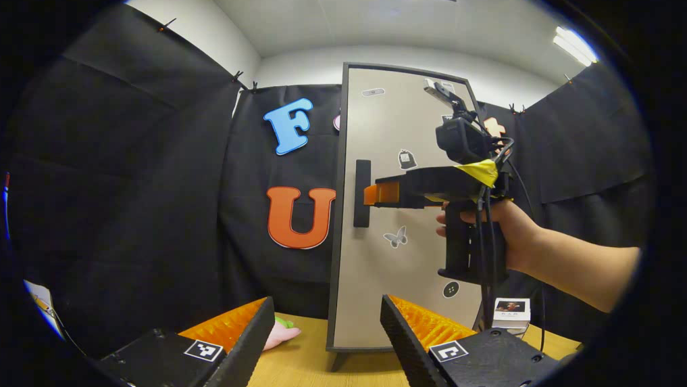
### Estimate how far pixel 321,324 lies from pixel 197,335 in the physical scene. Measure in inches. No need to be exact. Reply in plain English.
The distance separating pixel 197,335 and pixel 321,324 is roughly 32 inches.

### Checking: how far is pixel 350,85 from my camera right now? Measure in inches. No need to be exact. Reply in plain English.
From where the picture was taken, pixel 350,85 is about 20 inches away.

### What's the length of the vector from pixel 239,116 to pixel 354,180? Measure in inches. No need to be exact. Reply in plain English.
Taking depth into account, pixel 239,116 and pixel 354,180 are 38 inches apart.

